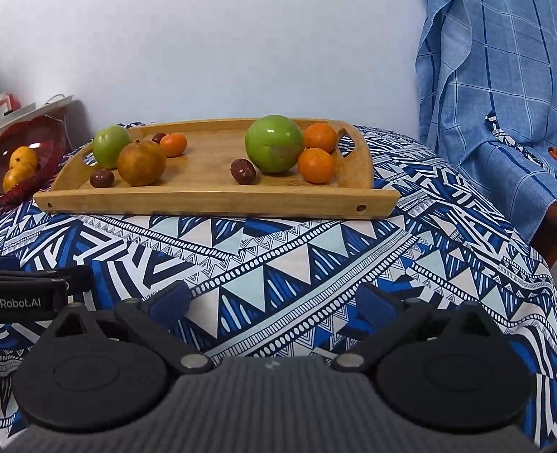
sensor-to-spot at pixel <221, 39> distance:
19.5 inches
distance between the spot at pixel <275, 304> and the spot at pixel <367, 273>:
2.6 inches
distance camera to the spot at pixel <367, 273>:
6.8 inches
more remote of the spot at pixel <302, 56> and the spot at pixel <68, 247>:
the spot at pixel <302, 56>
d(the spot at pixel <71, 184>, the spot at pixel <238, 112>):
17.6 inches
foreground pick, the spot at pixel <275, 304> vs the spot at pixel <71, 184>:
the spot at pixel <275, 304>
